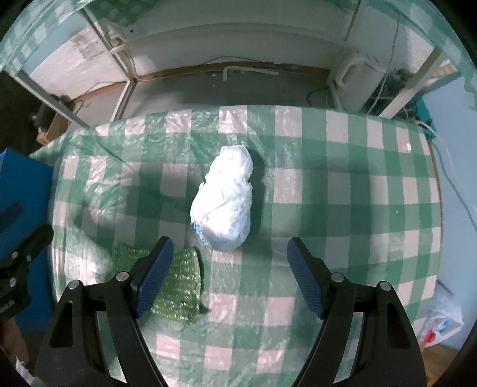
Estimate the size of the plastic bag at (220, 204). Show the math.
Physical size ≈ 8.6 cm
Edge pixels: (218, 250), (224, 146)
Apparent size = √((224 - 218)² + (250 - 146)²) = 104 px
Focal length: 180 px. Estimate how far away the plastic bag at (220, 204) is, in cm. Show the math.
Distance = focal length × physical size / apparent size = 180 × 8.6 / 104 = 14.9 cm
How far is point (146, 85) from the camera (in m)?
0.673
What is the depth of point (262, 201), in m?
0.179
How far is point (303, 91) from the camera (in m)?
0.601
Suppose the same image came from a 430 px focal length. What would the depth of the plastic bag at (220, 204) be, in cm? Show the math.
Distance = focal length × physical size / apparent size = 430 × 8.6 / 104 = 35.6 cm
